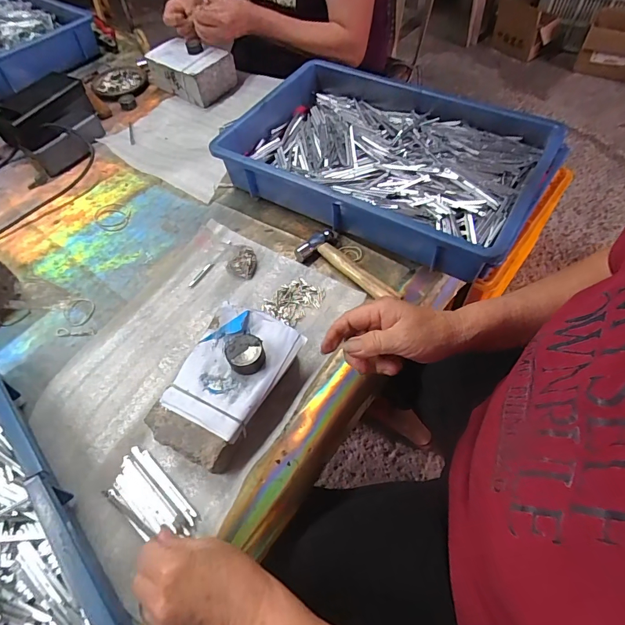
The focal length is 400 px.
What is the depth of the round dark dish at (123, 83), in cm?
85.5
